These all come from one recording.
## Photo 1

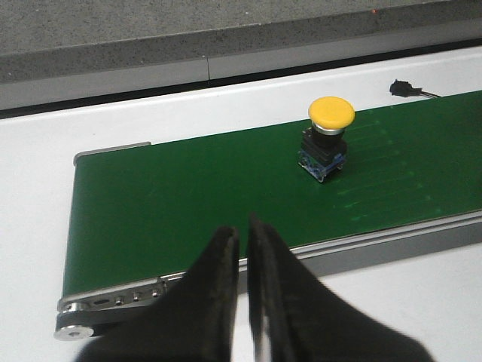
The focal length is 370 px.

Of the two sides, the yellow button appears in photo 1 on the right.
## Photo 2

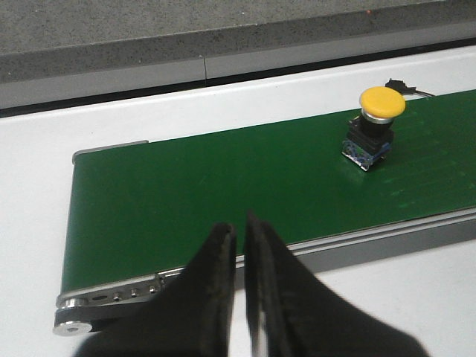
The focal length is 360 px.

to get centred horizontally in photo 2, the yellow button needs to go left.
